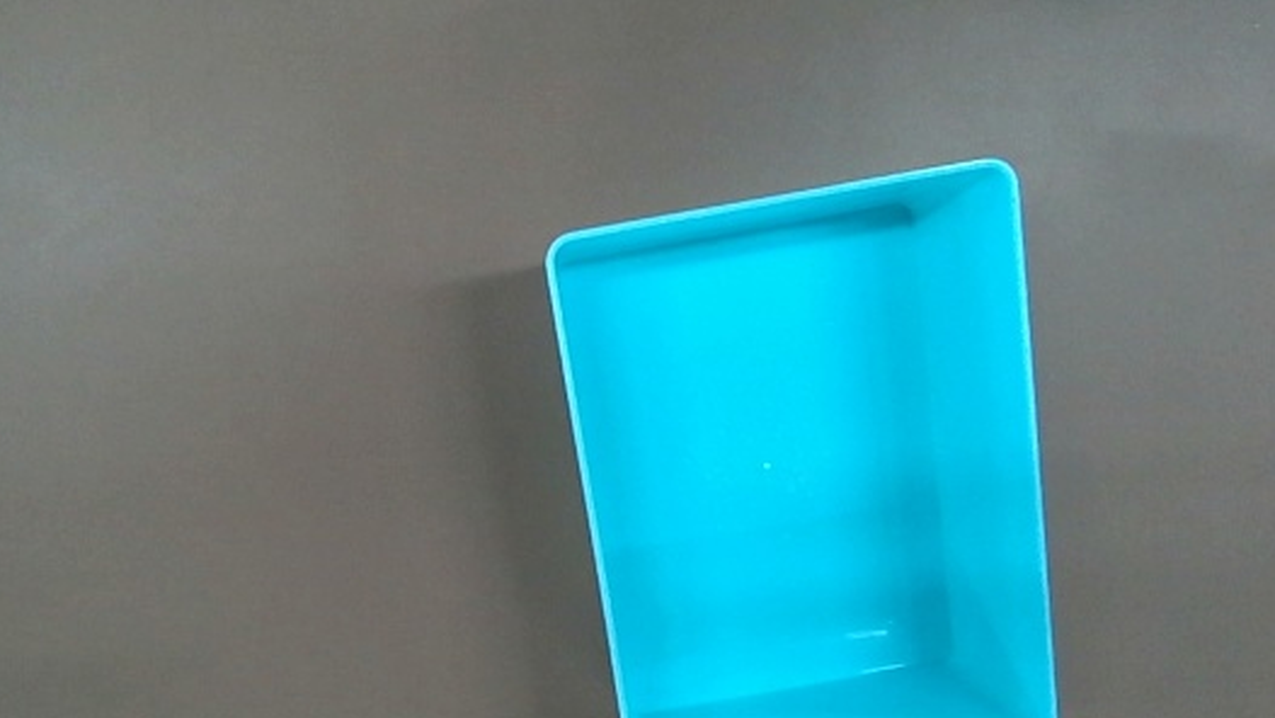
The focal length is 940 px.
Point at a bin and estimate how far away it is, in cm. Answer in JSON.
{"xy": [808, 488], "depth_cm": 60.2}
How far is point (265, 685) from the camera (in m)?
0.617
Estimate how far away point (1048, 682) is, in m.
0.532
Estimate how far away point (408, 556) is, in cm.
60.4
